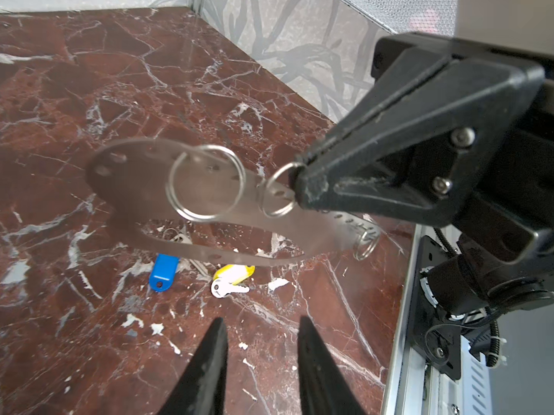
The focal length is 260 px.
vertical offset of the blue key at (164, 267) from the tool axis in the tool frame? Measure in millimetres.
100 down
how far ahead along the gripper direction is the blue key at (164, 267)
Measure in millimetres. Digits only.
138
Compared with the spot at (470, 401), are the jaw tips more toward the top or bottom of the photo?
Top
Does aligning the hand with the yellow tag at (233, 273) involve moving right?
No
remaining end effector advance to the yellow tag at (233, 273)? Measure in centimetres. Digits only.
14.7
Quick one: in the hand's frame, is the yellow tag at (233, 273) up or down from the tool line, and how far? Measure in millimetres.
118 down
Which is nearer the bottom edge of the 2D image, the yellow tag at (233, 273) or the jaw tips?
The jaw tips
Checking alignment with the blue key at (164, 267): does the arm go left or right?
left
